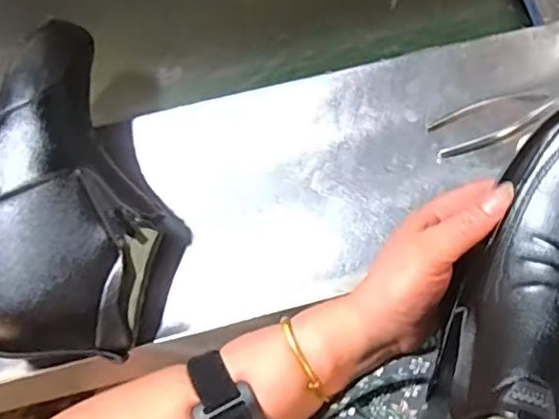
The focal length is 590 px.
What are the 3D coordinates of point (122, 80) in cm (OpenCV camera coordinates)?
(-16.1, -13.7, 69.5)

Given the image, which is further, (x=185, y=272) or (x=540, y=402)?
(x=185, y=272)

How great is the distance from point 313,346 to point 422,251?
0.089 meters

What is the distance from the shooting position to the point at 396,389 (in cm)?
40.2

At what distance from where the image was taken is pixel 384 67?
0.598m

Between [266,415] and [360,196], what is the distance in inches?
10.34

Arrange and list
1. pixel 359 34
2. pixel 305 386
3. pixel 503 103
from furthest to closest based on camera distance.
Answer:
1. pixel 359 34
2. pixel 503 103
3. pixel 305 386

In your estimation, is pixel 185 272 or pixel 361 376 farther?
pixel 185 272

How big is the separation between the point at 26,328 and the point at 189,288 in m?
0.130

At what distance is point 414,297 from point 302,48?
389 millimetres

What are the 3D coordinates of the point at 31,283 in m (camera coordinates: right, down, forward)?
(-0.186, 0.059, 0.506)

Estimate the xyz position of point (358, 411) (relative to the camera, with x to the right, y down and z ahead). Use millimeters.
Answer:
(54, 138, 394)

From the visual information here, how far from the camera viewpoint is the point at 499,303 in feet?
1.057

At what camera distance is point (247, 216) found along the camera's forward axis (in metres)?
0.581

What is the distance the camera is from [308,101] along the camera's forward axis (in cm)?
59.6

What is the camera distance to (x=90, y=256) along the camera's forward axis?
1.708 ft

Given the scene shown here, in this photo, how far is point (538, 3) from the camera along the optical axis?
0.599 metres

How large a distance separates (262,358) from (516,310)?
0.509 feet

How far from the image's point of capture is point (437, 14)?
2.103ft

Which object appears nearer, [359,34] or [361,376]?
[361,376]

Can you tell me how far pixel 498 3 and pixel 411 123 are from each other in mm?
184

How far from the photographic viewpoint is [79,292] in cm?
51.4

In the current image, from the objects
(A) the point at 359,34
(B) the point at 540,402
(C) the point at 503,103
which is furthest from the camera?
(A) the point at 359,34
